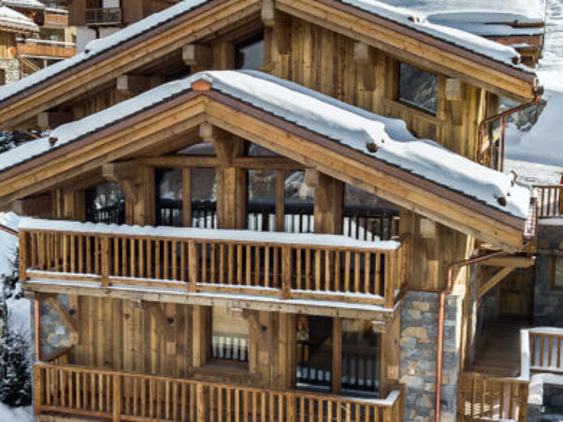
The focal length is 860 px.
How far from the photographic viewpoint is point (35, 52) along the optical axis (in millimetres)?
45493

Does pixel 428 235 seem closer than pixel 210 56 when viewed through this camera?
Yes

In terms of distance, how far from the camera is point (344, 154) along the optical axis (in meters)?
12.8

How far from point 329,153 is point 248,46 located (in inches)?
161

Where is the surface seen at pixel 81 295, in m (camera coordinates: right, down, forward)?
(-3.74, 1.59, 15.72)

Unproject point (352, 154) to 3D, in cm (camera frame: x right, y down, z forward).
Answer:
(103, -82, 1271)

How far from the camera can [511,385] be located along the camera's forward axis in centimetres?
1522

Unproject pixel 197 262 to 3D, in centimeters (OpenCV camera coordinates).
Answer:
(-138, 86, 1409)

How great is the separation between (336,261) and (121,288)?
3663 mm

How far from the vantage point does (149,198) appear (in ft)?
49.9

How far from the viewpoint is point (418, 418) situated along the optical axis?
1431cm

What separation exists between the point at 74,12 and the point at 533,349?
30.2 meters

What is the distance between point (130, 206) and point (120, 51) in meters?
2.76

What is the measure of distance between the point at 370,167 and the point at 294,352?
3937 mm

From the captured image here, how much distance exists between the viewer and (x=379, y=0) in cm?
1788

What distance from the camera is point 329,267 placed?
513 inches

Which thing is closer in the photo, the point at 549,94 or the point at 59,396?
the point at 59,396

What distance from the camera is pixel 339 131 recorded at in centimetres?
1302

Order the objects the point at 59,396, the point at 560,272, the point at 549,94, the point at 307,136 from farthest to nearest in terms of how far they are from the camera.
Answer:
the point at 549,94, the point at 560,272, the point at 59,396, the point at 307,136

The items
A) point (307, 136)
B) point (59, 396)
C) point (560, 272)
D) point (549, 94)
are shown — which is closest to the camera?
point (307, 136)

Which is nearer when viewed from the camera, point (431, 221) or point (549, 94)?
point (431, 221)

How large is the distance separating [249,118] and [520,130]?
29.5 metres

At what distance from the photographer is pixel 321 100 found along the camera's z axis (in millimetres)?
14407
